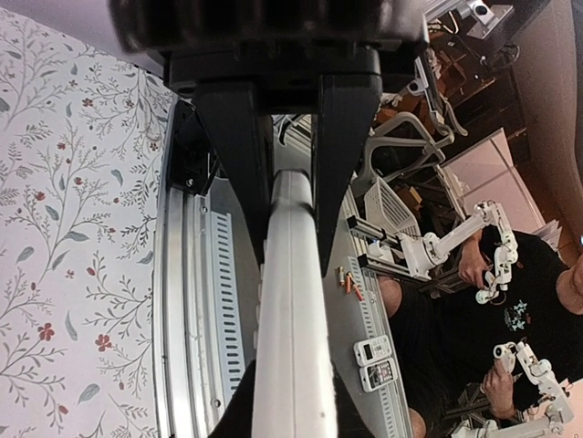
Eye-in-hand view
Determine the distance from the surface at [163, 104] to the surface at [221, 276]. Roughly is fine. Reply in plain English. The distance of the surface at [163, 104] from the surface at [221, 276] is about 323 millimeters.
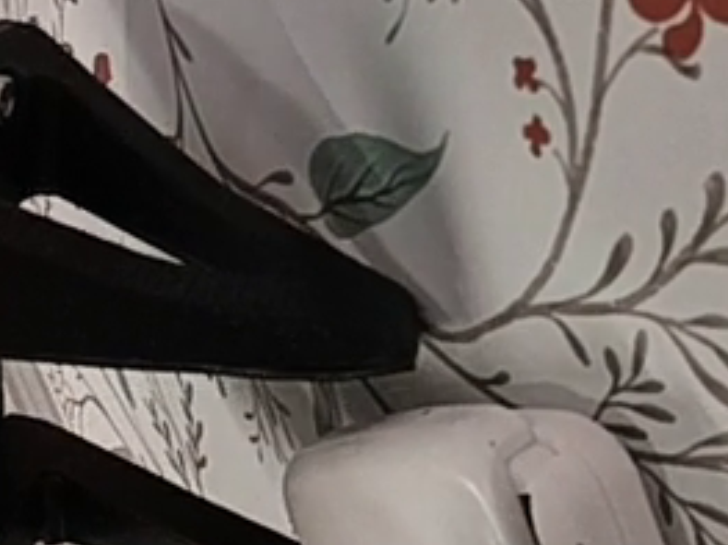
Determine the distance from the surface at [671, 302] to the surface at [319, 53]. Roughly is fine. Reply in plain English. The distance of the surface at [671, 302] from the surface at [319, 53] is about 62 millimeters.
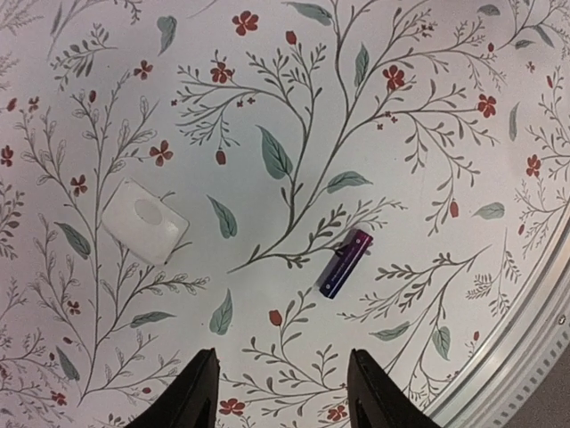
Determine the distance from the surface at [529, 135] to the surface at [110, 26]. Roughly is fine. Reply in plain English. The distance of the surface at [529, 135] from the surface at [110, 26] is about 308 millimeters.
